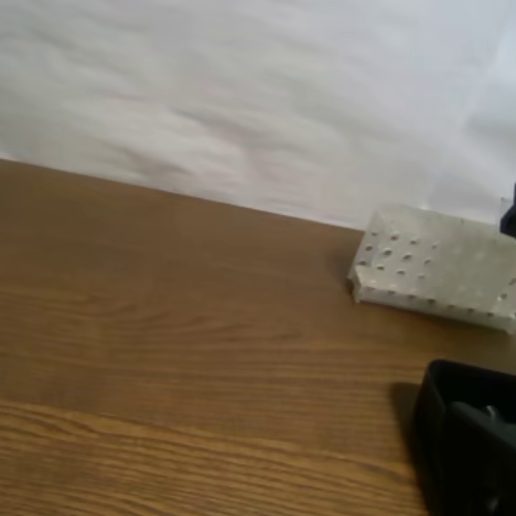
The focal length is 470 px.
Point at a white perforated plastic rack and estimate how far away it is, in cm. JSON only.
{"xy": [440, 267], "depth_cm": 46.2}
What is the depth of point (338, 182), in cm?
61.9
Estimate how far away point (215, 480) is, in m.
0.279
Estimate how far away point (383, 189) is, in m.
0.620
